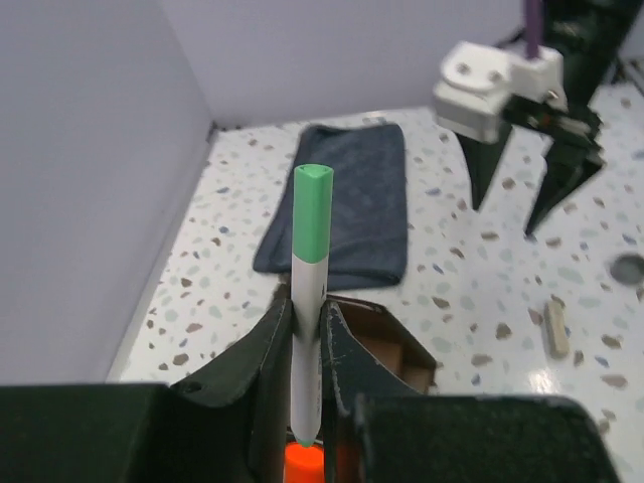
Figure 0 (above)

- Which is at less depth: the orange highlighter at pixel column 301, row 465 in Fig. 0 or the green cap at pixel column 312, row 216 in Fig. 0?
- The green cap is in front.
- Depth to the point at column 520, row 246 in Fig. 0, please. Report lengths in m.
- 0.47 m from the camera.
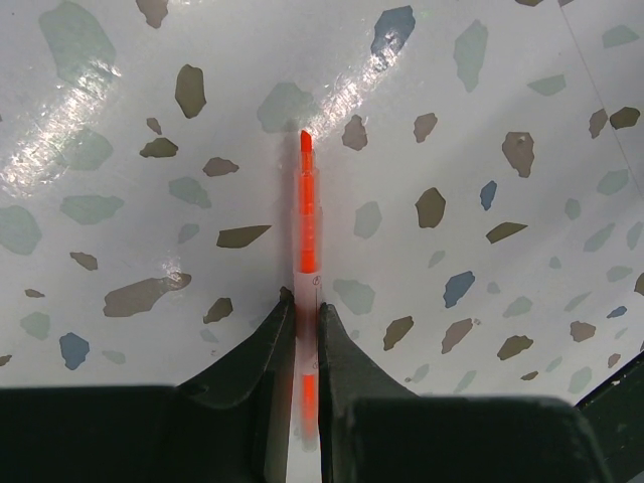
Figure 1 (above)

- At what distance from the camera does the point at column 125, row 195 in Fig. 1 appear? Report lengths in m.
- About 0.12 m from the camera.
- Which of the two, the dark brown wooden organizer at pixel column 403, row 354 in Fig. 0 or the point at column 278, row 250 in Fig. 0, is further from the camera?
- The point at column 278, row 250 in Fig. 0 is the farther one.
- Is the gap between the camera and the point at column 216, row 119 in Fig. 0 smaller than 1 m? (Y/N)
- Y.
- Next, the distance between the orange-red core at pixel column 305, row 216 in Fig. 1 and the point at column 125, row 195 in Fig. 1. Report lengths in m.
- 0.06 m
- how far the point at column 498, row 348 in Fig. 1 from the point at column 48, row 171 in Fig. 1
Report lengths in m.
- I get 0.20 m.
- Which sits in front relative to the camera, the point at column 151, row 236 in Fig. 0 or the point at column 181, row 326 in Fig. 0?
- I'd say the point at column 181, row 326 in Fig. 0.
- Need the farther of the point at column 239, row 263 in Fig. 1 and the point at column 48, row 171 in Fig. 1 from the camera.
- Looks like the point at column 239, row 263 in Fig. 1.
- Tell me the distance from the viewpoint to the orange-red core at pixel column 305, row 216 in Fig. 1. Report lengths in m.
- Roughly 0.13 m from the viewpoint.
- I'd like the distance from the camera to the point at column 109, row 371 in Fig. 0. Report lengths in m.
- Estimated at 0.46 m.
